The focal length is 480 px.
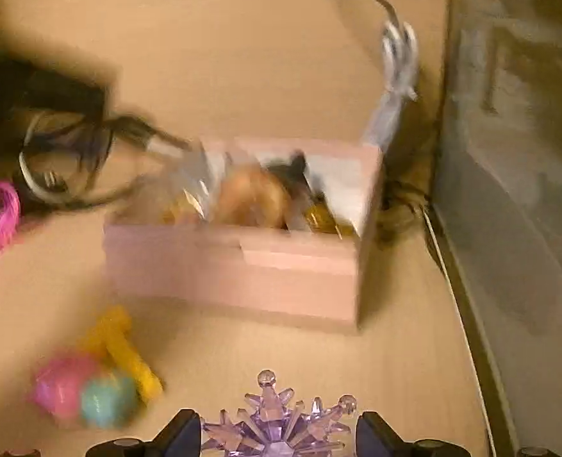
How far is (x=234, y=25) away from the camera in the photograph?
48.2 centimetres

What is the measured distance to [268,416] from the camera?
138 millimetres

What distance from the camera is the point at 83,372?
281 millimetres

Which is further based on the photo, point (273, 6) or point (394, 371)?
point (273, 6)

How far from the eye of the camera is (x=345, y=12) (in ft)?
1.526

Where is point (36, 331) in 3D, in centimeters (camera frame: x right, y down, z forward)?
(-20.5, 7.8, 36.0)

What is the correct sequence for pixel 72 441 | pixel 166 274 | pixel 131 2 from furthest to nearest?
pixel 131 2 > pixel 166 274 > pixel 72 441

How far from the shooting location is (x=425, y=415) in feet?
0.945

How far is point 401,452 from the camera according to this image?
92 mm

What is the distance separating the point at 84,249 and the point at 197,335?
18.5 cm

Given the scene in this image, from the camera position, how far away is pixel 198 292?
1.215 ft

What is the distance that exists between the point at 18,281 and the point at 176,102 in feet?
0.846

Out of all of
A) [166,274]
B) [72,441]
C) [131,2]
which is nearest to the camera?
[72,441]

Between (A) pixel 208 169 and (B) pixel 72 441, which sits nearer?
(B) pixel 72 441

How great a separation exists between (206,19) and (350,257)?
31.4cm

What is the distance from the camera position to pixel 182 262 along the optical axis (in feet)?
1.181

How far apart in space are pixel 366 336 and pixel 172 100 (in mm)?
341

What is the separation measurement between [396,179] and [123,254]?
29.4 centimetres

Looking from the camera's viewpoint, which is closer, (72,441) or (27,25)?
(72,441)

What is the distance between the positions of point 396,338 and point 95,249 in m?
0.302

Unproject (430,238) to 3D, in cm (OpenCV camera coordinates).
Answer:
(14.5, 0.6, 45.8)

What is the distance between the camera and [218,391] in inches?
12.16

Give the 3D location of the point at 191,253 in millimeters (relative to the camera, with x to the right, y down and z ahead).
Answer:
(-66, 18, 354)
